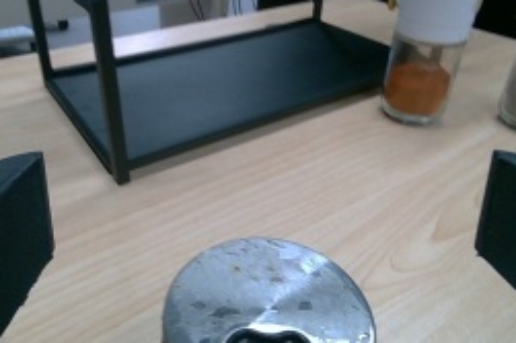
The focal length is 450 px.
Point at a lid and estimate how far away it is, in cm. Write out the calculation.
Pixel: (268, 319)
Endpoints: (163, 311), (371, 311)
Size in the image = 371 − 163 = 208 px
Actual size ≈ 6.0 cm
Distance from the camera = focal length × actual size / size in the image = 450 × 6.0 / 208 = 13.0 cm
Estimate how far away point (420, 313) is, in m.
0.255
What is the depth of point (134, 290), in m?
0.265
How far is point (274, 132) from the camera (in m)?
0.435
